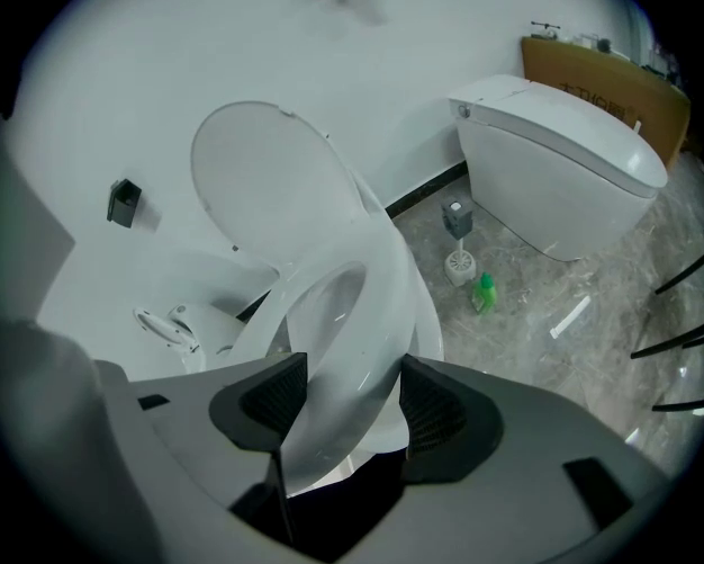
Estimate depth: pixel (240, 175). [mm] 301 mm
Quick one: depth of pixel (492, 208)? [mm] 586 mm
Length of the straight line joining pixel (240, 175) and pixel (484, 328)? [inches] 33.5 in
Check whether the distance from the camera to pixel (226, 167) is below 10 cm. No
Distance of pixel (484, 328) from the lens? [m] 0.506 m
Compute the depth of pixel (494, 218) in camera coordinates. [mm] 601 mm
